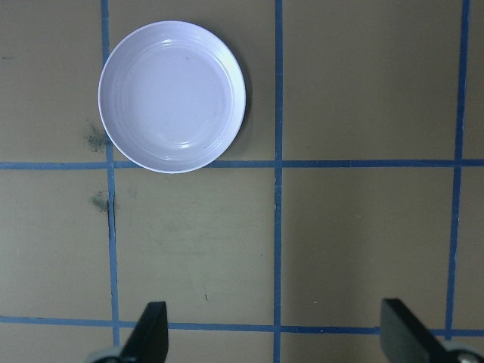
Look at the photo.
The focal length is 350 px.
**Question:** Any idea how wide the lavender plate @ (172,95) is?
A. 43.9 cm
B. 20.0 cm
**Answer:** B

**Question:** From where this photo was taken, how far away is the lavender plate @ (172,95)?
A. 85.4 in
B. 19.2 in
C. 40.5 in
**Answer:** B

